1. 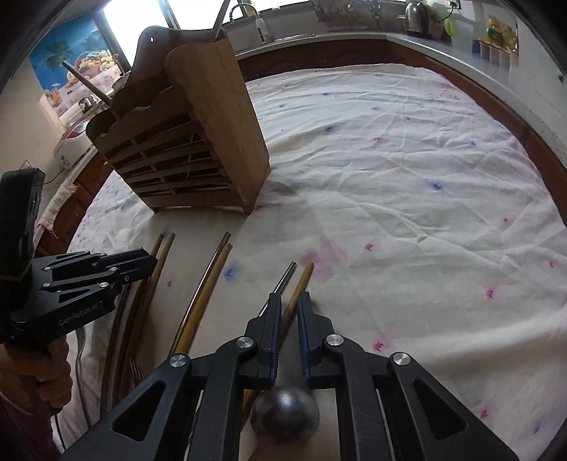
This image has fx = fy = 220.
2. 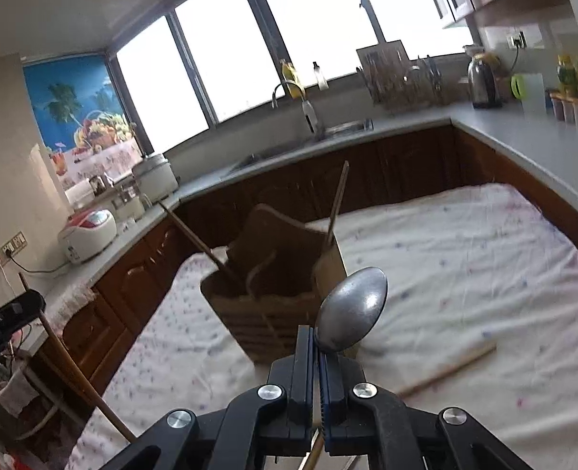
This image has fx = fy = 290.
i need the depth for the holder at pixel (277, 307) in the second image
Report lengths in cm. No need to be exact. About 28 centimetres.
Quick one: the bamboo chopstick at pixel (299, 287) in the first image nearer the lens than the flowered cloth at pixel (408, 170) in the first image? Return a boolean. True
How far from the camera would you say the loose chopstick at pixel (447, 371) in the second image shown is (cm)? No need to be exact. About 24 centimetres.
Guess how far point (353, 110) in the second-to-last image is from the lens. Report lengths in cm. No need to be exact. About 23 centimetres.
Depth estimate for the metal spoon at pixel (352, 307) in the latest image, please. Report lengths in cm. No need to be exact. About 10 centimetres.
